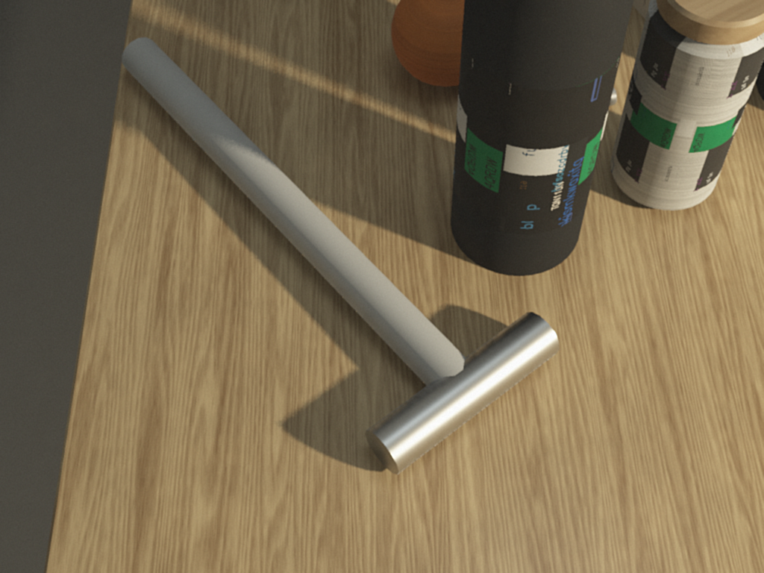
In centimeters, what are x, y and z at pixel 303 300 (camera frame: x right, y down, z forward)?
(-4.4, 0.8, 61.0)

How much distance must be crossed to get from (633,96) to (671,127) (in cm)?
2.9

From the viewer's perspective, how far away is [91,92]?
185.4 centimetres

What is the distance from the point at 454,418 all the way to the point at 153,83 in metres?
0.293

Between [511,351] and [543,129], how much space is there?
117 mm

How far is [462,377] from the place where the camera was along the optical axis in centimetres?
55.2

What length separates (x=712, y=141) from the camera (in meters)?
0.587

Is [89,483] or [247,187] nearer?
[89,483]

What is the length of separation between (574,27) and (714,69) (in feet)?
0.372

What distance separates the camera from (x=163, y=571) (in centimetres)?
52.5

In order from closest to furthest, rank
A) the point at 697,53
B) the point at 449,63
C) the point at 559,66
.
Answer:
the point at 559,66
the point at 697,53
the point at 449,63

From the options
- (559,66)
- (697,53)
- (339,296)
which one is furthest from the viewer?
(339,296)

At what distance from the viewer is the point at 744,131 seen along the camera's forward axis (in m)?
0.675

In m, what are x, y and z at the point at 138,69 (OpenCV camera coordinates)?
(-0.153, -0.137, 0.684)

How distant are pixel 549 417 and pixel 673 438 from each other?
64 millimetres

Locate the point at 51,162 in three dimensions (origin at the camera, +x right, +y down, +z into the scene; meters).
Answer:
(-0.537, -0.202, 1.769)

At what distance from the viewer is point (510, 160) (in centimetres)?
53.7

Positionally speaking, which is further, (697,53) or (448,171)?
(448,171)

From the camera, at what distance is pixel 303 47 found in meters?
0.721

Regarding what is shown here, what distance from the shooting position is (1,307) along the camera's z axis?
1614mm

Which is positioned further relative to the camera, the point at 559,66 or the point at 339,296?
the point at 339,296

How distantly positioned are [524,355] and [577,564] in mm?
107

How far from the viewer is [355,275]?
0.589 meters
